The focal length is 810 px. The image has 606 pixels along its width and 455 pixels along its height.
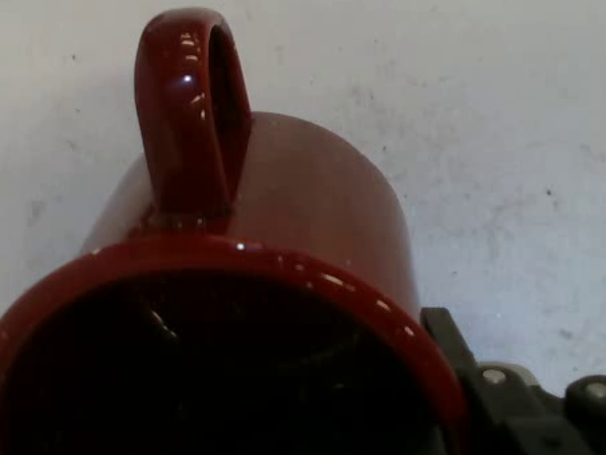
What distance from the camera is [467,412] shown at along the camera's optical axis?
0.432 feet

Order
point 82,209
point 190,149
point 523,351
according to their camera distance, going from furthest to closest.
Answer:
point 82,209 > point 523,351 > point 190,149

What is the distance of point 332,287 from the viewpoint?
121 millimetres

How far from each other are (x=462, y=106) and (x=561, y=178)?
0.132 feet

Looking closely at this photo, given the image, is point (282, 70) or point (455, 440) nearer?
point (455, 440)

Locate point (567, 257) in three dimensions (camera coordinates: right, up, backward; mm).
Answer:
(82, -9, -257)

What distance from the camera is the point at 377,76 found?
283 mm

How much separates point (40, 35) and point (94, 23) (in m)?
0.021

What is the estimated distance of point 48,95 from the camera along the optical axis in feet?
0.977

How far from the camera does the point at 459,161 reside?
0.271 meters

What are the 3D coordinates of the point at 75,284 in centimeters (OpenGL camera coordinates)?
(-3.4, -0.9, -12.2)

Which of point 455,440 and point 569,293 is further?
point 569,293

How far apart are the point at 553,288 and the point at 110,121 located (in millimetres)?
162

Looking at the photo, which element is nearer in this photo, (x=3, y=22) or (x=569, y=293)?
(x=569, y=293)

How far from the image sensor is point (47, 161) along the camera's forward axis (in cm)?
28.9

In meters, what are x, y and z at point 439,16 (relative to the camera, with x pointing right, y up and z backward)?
(0.048, 0.075, -0.288)

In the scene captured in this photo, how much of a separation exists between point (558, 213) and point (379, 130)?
0.064m

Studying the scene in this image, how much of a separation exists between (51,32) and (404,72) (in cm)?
13.5

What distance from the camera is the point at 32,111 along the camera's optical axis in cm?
29.6

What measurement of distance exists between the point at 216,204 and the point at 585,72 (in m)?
0.189

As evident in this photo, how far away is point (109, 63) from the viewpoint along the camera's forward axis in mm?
299

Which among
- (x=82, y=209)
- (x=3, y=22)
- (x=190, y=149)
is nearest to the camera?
(x=190, y=149)

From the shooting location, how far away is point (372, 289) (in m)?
0.123
